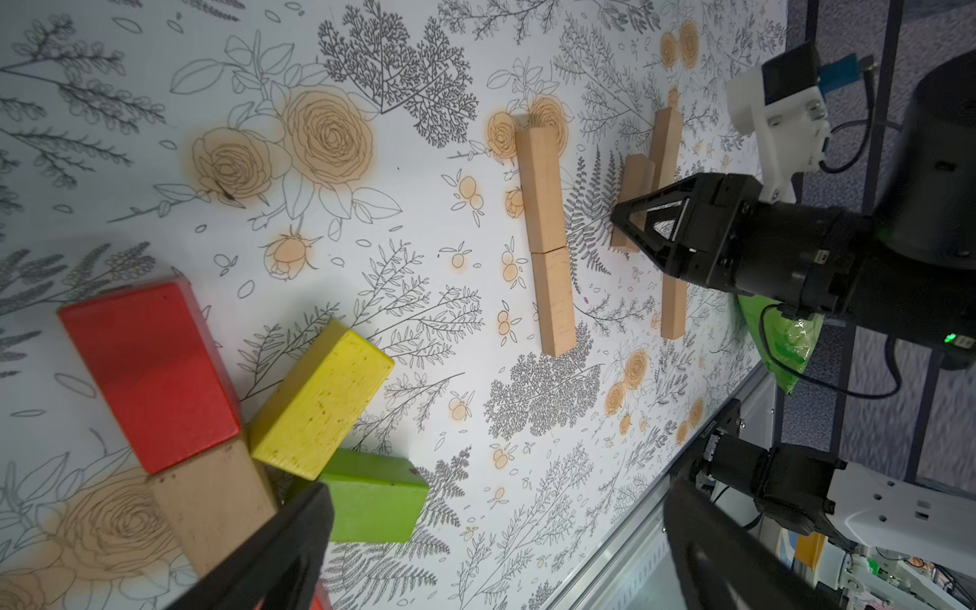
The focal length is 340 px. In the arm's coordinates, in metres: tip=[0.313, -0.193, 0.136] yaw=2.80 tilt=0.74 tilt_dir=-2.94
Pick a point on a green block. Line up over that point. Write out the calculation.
Green block: pixel (370, 496)
Where the gripper would land: (380, 399)
Offset right in the picture: about -0.006 m
Offset up in the picture: about -0.045 m
Picture right, in the arm's axes = (cos(yaw), sin(yaw)) = (cos(2.80), sin(2.80)) = (-0.942, 0.335)
Picture up, in the arm's axes = (-sin(yaw), cos(yaw)) = (-0.335, -0.942)
Move = offset right * picture right + offset up * picture up = -0.006 * (-0.942, 0.335) + (-0.045) * (-0.335, -0.942) = (0.021, 0.040) m
New position = tip + move = (0.313, -0.193) + (0.021, 0.040) = (0.334, -0.153) m
Length of the move = sqrt(0.021^2 + 0.040^2) = 0.045 m
Already lined up (within 0.02 m)? 0.045 >= 0.02, so no
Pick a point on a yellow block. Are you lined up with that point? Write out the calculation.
Yellow block: pixel (322, 392)
Where the gripper would land: (380, 399)
Offset right in the picture: about -0.025 m
Offset up in the picture: about 0.009 m
Picture right, in the arm's axes = (cos(yaw), sin(yaw)) = (cos(2.80), sin(2.80)) = (-0.942, 0.335)
Picture up, in the arm's axes = (-sin(yaw), cos(yaw)) = (-0.335, -0.942)
Move = offset right * picture right + offset up * picture up = -0.025 * (-0.942, 0.335) + 0.009 * (-0.335, -0.942) = (0.021, -0.017) m
New position = tip + move = (0.313, -0.193) + (0.021, -0.017) = (0.334, -0.210) m
Length of the move = sqrt(0.021^2 + (-0.017)^2) = 0.027 m
Lined up (within 0.02 m)? 0.027 >= 0.02, so no
